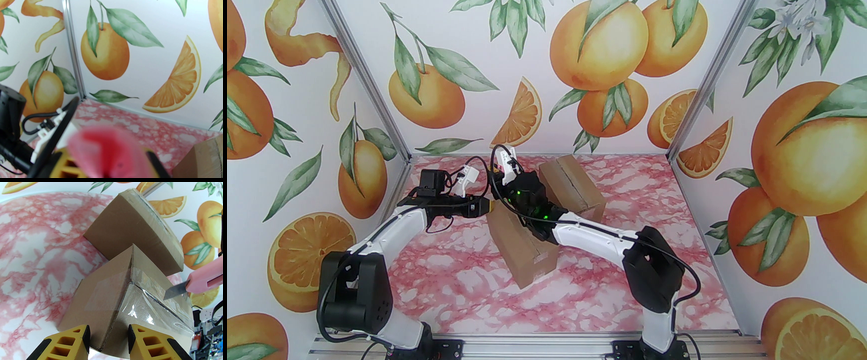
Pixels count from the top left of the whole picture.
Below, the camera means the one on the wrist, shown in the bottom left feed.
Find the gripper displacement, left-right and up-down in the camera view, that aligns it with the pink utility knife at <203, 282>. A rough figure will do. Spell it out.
sixty-three millimetres right, fifty-two millimetres up
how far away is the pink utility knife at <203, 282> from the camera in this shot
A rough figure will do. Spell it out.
fifty-three millimetres
